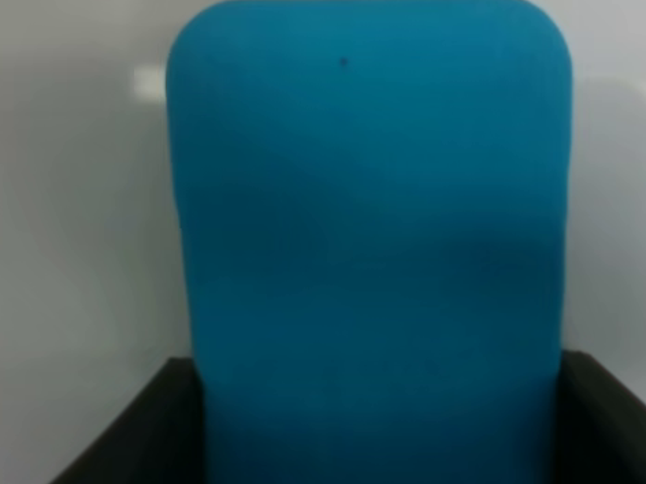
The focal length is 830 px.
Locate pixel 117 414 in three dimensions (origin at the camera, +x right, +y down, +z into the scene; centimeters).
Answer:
(-2.7, 2.2, 11.0)

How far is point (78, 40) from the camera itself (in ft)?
0.476

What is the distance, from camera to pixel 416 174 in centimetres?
10.9

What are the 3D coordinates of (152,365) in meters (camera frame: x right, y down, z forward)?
(-0.030, 0.022, 0.150)

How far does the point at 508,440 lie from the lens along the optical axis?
4.56 inches

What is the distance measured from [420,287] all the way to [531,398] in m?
0.023

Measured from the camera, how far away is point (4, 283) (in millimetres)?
150

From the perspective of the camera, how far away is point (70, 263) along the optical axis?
14.9 cm

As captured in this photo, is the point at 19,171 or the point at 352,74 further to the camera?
the point at 19,171

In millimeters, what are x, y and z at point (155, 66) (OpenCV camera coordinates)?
(-29, -30, 145)

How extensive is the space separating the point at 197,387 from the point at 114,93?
5.6 centimetres

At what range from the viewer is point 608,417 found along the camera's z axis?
112 millimetres

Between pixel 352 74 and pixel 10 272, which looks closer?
pixel 352 74

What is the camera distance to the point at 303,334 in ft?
0.373

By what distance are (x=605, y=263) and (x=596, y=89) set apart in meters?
0.030

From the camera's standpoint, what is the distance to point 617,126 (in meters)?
0.142

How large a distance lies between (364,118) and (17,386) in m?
0.085

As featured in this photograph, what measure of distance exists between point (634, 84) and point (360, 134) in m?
0.060

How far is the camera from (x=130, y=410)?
0.115 meters

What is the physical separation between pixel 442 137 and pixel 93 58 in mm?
69
